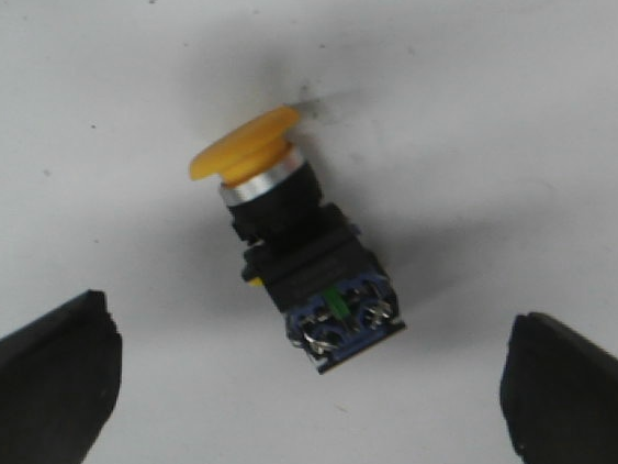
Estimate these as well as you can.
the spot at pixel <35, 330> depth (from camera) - 3.1 in
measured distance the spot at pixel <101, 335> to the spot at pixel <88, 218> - 4.1 in
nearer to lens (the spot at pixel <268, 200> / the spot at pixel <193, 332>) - The spot at pixel <268, 200>
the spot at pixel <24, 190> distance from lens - 7.2 in
